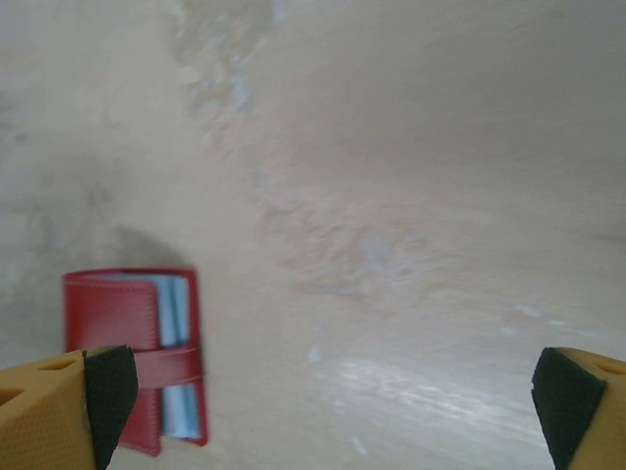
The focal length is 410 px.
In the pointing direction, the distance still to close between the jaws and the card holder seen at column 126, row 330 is eleven centimetres.
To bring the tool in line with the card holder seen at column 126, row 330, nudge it left.
